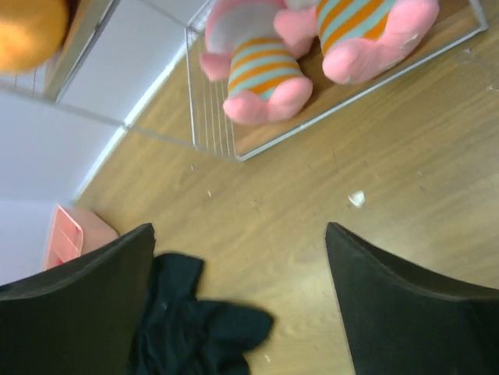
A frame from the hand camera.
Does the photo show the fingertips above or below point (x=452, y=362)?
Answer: In the photo, the fingertips are above point (x=452, y=362).
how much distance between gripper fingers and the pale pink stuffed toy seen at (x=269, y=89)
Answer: My estimate: 21.1 cm.
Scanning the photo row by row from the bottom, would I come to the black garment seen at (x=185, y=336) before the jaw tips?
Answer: Yes.
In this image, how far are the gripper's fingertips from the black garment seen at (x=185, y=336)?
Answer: 36.0 cm.
